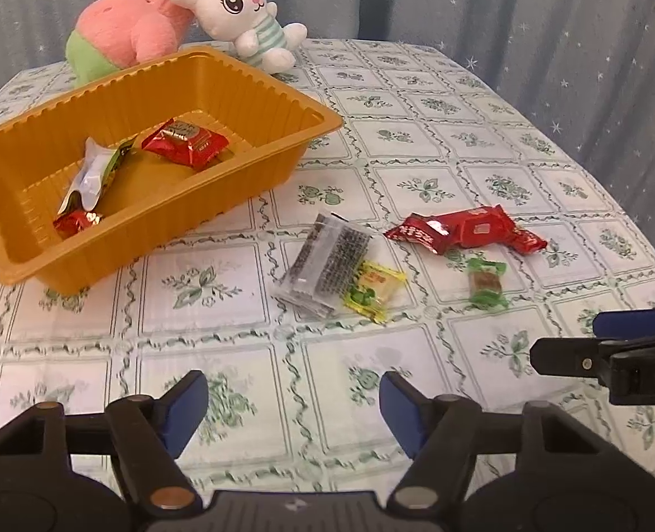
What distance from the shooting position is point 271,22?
47.9cm

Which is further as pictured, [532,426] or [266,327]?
[266,327]

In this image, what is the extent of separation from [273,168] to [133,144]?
0.16m

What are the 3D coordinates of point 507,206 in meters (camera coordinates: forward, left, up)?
(0.378, -0.176, 0.058)

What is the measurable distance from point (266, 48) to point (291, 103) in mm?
205

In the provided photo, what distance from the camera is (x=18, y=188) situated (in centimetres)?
30.5

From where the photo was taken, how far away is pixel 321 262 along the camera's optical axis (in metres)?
0.27

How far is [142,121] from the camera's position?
1.240ft

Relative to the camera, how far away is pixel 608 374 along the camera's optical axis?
6.04 inches

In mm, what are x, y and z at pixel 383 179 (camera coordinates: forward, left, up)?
(376, -52, 79)

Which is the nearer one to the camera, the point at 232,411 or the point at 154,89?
the point at 232,411

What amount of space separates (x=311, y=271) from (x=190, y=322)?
0.08 meters

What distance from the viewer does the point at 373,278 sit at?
27.8cm

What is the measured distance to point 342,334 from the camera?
259 mm

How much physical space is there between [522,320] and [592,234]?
0.556 feet

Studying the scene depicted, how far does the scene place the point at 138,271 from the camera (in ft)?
0.90

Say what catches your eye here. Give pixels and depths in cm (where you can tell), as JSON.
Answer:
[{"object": "green candy", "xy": [487, 281], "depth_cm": 28.6}, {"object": "white bunny plush", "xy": [245, 14], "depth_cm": 44.2}, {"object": "small red candy", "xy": [77, 222]}, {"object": "pink star plush", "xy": [138, 18], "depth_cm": 37.8}, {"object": "orange plastic tray", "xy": [26, 236]}, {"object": "red snack pack", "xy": [186, 142], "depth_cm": 33.2}]

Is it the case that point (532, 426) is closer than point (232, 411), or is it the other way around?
point (532, 426)
